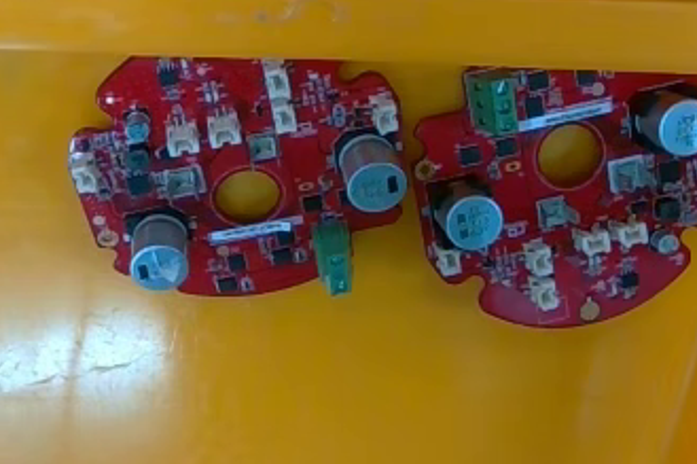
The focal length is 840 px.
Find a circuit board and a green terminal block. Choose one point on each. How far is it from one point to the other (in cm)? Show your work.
Circuit board: at (623, 229), depth ≈ 24.3 cm
Green terminal block: at (331, 244), depth ≈ 24.1 cm
Gap across the image ≈ 8.6 cm
Depth gap = 24.3 − 24.1 = 0.2 cm
Straight-line distance = √(gap across the image² + depth gap²) = √(8.6² + 0.2²) = 8.6 cm
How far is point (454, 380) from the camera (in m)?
0.277
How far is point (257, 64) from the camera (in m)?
0.218
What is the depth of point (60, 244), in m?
0.248
